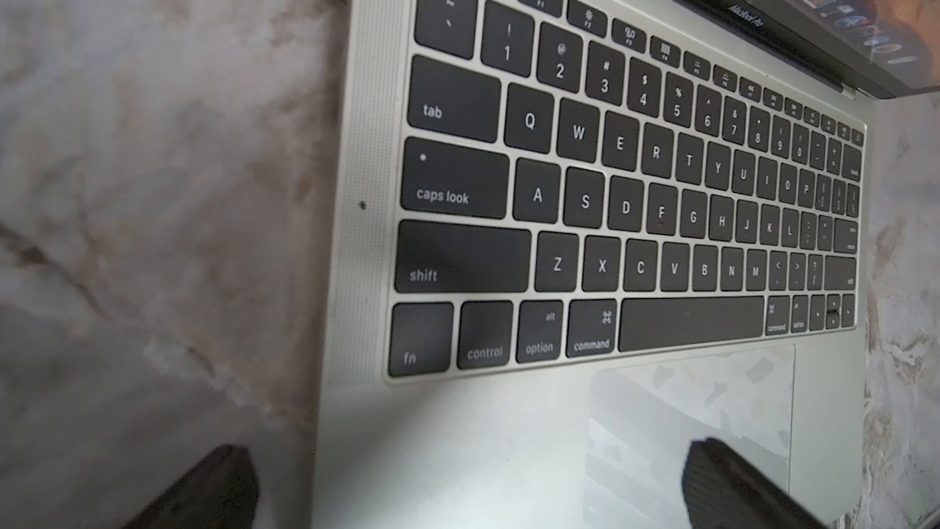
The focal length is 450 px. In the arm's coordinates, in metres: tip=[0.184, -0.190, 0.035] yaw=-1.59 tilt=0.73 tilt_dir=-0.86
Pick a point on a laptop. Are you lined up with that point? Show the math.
Laptop: at (621, 73)
Going straight down, the gripper lands at: (428, 427)
Offset right in the picture ≈ 0.068 m
Offset up in the picture ≈ 0.089 m
Picture right, in the arm's axes = (cos(yaw), sin(yaw)) = (cos(-1.59), sin(-1.59)) = (-0.019, -1.000)
Picture up, in the arm's axes = (-sin(yaw), cos(yaw)) = (1.000, -0.019)
Move = offset right × picture right + offset up × picture up = 0.068 × (-0.019, -1.000) + 0.089 × (1.000, -0.019) = (0.088, -0.070) m
Target = tip + move = (0.184, -0.190) + (0.088, -0.070) = (0.272, -0.260) m
Distance to move = √(0.088² + (-0.070)²) = 0.112 m
Lined up (within 0.02 m)? 0.112 ≥ 0.02, so no
